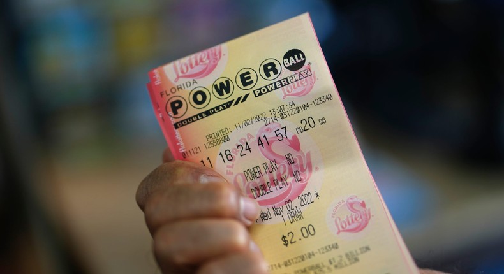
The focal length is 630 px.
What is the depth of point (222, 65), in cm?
30.1
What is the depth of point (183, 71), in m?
0.302
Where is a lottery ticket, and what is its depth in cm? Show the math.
Position in the image: (281, 150)
Edges: (205, 50), (377, 272)
Span in the image = √((377 - 205)² + (272 - 50)²) = 281 px
Physical span ≈ 13.3 cm
Distance = focal length × physical span / span in the image = 630 × 13.3 / 281 = 29.8 cm
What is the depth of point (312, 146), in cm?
29.9
